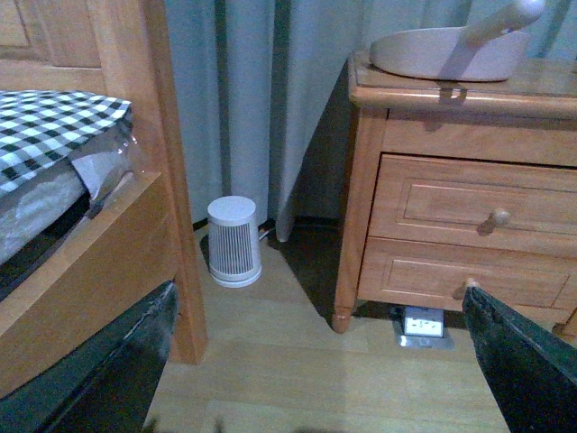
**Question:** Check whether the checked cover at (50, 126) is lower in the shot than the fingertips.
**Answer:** No.

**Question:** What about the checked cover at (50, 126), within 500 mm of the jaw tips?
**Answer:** Yes.

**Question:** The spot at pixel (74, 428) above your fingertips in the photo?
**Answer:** No.

